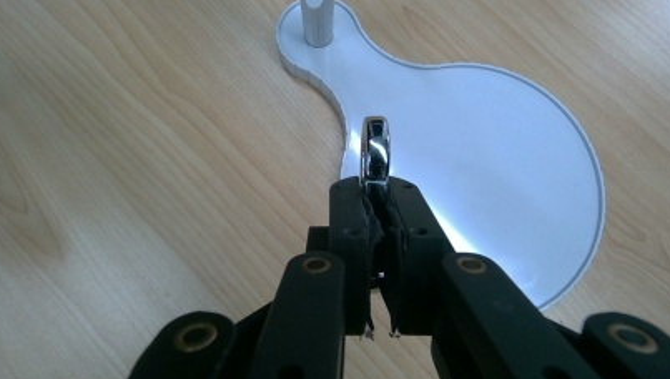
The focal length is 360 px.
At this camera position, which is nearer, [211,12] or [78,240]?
[78,240]

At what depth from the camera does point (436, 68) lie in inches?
9.59

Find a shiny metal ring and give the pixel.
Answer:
(374,150)

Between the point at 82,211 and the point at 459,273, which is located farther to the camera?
the point at 82,211

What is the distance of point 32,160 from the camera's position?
24.4 centimetres

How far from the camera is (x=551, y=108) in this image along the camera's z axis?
239 mm

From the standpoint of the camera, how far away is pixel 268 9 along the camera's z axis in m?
0.26

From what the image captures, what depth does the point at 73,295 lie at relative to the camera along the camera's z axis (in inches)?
9.02

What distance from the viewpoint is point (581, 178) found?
231mm

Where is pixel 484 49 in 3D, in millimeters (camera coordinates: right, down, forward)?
(109, -103, 260)

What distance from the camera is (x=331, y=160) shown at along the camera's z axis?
0.24 metres

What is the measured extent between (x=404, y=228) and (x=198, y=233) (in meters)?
0.19

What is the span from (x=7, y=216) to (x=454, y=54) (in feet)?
1.06

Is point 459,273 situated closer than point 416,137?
Yes

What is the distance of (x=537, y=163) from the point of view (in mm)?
233

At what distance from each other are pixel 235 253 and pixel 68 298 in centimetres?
10.8

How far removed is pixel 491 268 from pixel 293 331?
42 millimetres

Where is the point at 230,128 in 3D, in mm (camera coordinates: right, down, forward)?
(-72, -42, 248)
